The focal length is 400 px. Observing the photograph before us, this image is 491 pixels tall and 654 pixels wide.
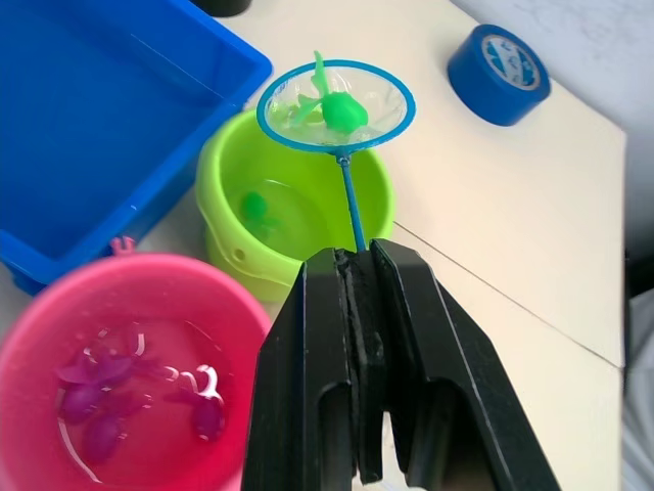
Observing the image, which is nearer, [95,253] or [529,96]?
[95,253]

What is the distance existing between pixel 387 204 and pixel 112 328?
0.539 ft

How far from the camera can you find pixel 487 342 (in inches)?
2.49

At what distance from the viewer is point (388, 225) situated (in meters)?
0.231

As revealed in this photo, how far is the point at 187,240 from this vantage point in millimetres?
268

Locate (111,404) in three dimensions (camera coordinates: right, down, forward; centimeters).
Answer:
(-11.1, 8.4, 20.4)

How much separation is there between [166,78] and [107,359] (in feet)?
0.715

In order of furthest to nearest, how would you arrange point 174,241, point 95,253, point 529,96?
point 529,96
point 174,241
point 95,253

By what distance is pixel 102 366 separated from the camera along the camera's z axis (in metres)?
0.204

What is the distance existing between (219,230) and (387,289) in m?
0.154

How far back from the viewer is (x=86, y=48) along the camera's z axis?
29.7 cm

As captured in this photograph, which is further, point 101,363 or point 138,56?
point 138,56

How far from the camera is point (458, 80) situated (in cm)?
46.1

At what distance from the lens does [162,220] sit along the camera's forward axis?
10.48 inches

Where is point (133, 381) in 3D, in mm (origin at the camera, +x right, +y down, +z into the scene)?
(-103, 74, 211)

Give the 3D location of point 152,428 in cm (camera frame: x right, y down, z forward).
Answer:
(-9.3, 9.9, 21.0)

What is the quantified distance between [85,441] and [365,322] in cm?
19.6

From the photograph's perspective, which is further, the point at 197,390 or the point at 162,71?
the point at 162,71

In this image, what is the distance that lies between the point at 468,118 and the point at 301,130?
1.058 feet

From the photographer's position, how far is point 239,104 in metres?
0.250

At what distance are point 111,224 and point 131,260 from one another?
0.105ft

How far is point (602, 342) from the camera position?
1.279ft

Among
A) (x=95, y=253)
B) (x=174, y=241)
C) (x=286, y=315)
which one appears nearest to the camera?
(x=286, y=315)
